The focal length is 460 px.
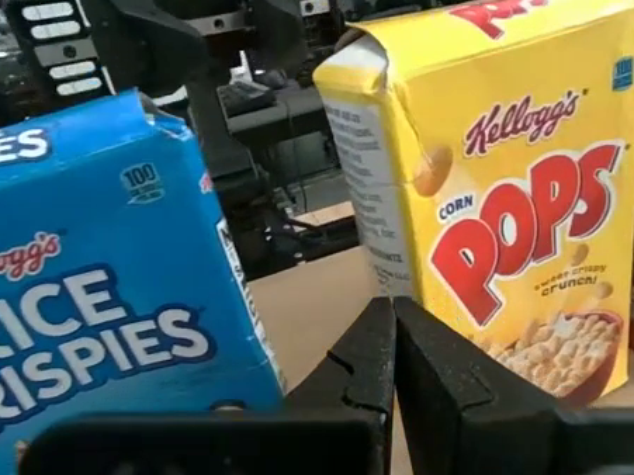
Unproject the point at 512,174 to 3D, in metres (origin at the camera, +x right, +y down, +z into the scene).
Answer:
(0.048, -0.015, 0.107)

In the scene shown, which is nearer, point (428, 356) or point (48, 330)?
point (428, 356)

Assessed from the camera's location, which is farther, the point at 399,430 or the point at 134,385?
the point at 399,430

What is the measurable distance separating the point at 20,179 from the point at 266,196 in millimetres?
505

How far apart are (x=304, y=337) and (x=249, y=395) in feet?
0.40

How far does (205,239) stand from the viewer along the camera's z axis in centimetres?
9.2

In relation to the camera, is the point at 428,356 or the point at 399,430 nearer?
the point at 428,356

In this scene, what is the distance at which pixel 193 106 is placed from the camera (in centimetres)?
58.5

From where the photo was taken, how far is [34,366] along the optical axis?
95 millimetres

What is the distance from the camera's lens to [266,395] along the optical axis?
0.348 feet

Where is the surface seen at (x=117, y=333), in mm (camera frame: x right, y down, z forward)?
(-40, 20, 96)

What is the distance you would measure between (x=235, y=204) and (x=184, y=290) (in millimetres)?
492

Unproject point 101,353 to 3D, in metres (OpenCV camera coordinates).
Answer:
(-0.044, 0.024, 0.096)

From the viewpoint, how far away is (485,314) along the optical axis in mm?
117

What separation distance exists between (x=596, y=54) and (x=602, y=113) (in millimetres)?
15

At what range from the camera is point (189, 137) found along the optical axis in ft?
0.28

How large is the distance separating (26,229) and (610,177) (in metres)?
0.14

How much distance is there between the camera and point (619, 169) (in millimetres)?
118

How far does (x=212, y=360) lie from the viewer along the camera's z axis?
0.331ft

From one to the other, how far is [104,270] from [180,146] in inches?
1.12

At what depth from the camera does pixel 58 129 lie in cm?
9.2

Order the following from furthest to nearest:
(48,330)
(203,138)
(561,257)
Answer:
1. (203,138)
2. (561,257)
3. (48,330)

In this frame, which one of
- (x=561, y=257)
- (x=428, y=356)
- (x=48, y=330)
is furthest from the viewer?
(x=561, y=257)
